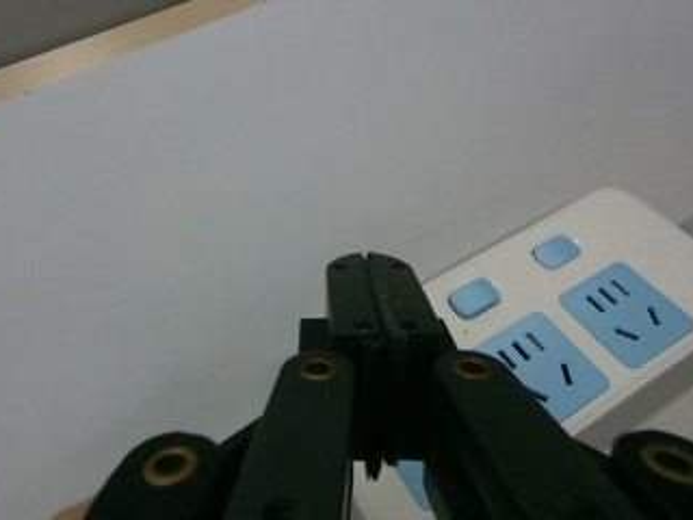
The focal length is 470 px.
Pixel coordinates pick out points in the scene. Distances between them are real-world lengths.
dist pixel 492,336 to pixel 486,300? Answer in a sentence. That's roughly 0.015 m.
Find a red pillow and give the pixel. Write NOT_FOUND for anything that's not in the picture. NOT_FOUND
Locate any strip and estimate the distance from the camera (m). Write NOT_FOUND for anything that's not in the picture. 616,282, 0.183 m
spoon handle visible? No.
